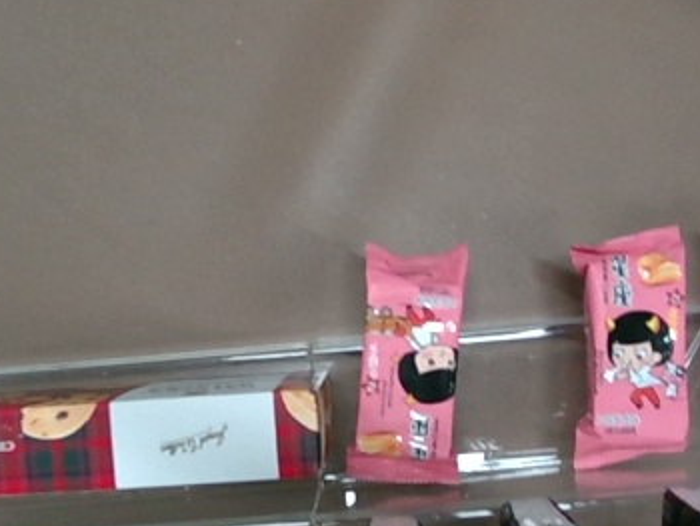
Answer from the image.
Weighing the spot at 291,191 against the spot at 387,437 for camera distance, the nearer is the spot at 387,437.
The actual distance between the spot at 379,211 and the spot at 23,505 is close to 273 millimeters.
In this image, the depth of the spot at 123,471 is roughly 343 millimeters.
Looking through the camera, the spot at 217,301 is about 460 millimeters away.
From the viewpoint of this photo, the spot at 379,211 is 463 millimeters away.
